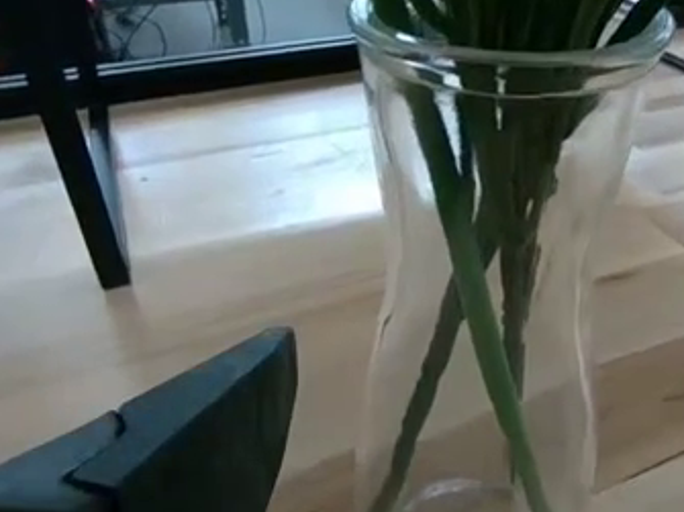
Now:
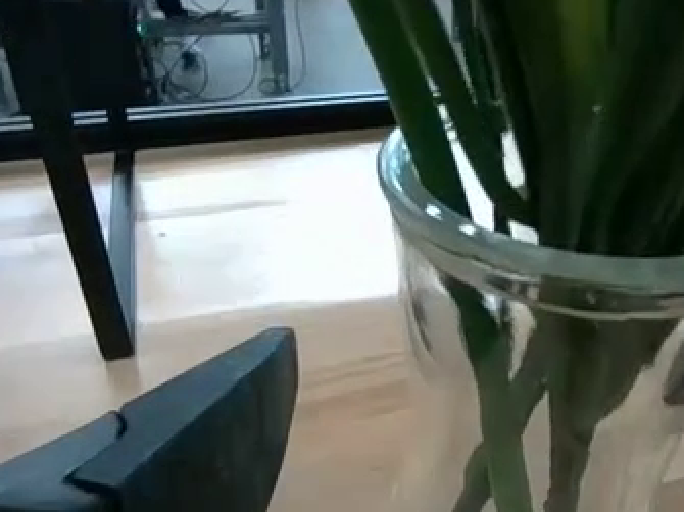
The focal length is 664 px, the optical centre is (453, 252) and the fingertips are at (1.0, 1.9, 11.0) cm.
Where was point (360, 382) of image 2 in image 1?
[345, 291]
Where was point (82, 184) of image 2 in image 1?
[72, 119]
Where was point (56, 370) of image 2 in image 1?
[57, 302]
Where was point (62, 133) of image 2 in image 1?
[52, 77]
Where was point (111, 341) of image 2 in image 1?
[109, 271]
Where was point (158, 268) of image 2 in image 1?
[143, 208]
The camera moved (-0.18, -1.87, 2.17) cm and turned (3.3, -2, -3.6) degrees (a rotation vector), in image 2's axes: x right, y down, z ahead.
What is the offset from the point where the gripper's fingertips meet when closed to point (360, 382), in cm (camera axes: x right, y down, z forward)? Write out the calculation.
In image 1: (345, 291)
Lens distortion: small
Without the rotation = (345, 291) rotated by (-3.3, 2, 3.6) degrees = (365, 323)
Shift in y = 323 − 382 = -59 px
Pixels from centre = 323 − 252 = 71 px
Depth = (focal length × move down − pixels from centre × move ahead) ÷ shift = (664 × (-1.87) − 71 × 2.17) ÷ (-59) = (-1241.68 − 154.07) ÷ (-59) = -1395.75 ÷ (-59) = 23.7 cm
Right of the camera = (x − centre x) × depth ÷ focal length = (360 − 453) × 23.7 ÷ 664 = -3.3 cm
Down from the camera = (y − centre y) × depth ÷ focal length = (382 − 252) × 23.7 ÷ 664 = 4.6 cm
From the fingertips = (right, down, depth) − fingertips = (-3.3, 4.6, 23.7) − (1.0, 1.9, 11.0) = (-4.3, 2.7, 12.7) cm
Between the fingers? no
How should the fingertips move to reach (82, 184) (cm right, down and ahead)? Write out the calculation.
In image 1: (72, 119)
Lens distortion: small
Without the rotation = (72, 119) rotated by (-3.3, 2, 3.6) degrees = (114, 138)
Shift in y = 138 − 184 = -46 px
Pixels from centre = 138 − 252 = -114 px
Depth = (focal length × move down − pixels from centre × move ahead) ÷ shift = (664 × (-1.87) − (-114) × 2.17) ÷ (-46) = (-1241.68 − (-247.38)) ÷ (-46) = -994.3 ÷ (-46) = 21.6 cm
Right of the camera = (x − centre x) × depth ÷ focal length = (82 − 453) × 21.6 ÷ 664 = -12.1 cm
Down from the camera = (y − centre y) × depth ÷ focal length = (184 − 252) × 21.6 ÷ 664 = -2.2 cm
From the fingertips = (right, down, depth) − fingertips = (-12.1, -2.2, 21.6) − (1.0, 1.9, 11.0) = (-13.1, -4.1, 10.6) cm
Between the fingers? no
